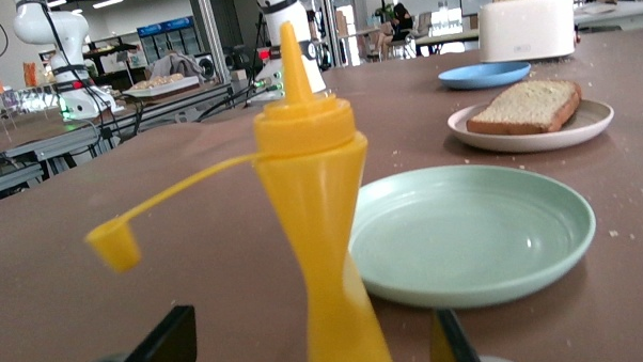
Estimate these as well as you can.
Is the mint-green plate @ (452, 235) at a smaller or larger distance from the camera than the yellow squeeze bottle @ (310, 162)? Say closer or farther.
Farther
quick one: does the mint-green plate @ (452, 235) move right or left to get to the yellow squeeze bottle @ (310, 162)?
Left
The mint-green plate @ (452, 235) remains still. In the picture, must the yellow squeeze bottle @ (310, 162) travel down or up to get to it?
Down
